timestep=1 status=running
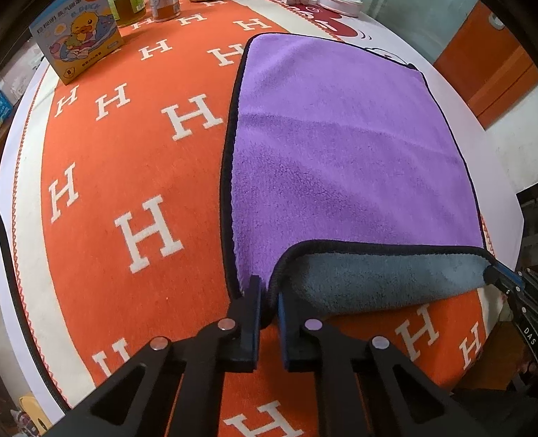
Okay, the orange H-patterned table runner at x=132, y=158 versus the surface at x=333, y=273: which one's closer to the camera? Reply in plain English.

It's the surface at x=333, y=273.

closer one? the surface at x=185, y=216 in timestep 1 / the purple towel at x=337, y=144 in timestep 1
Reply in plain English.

the surface at x=185, y=216 in timestep 1

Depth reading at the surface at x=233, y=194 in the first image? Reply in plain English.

It's roughly 14.8 cm from the lens.

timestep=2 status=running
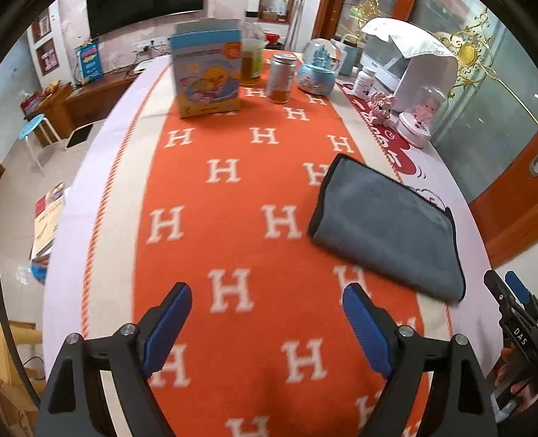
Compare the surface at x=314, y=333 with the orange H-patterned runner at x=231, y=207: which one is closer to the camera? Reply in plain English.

The surface at x=314, y=333, it seems.

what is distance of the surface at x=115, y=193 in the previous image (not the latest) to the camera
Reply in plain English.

Approximately 14.5 cm.

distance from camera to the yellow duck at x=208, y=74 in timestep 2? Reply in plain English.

Approximately 30.9 cm.

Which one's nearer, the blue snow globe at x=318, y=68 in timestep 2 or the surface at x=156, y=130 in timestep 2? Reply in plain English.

It looks like the surface at x=156, y=130 in timestep 2 is nearer.

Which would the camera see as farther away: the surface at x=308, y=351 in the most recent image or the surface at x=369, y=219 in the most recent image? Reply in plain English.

The surface at x=369, y=219 in the most recent image is the farther one.

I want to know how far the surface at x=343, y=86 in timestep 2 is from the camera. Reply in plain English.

The camera is 56.4 cm from the surface at x=343, y=86 in timestep 2.

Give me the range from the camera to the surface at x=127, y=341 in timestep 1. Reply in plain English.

The depth is 11.5 cm.

